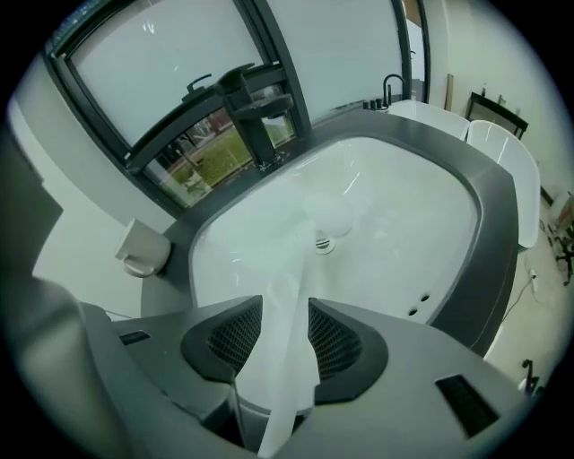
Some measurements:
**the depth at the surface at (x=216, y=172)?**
834 mm.

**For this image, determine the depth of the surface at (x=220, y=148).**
745 mm.

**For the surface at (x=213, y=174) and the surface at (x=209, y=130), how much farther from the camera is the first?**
189 mm.

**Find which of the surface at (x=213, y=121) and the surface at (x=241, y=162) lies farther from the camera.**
The surface at (x=241, y=162).

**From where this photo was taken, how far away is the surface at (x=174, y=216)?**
754 mm.

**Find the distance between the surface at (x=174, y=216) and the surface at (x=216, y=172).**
412 mm.

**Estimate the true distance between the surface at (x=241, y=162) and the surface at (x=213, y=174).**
216 mm.

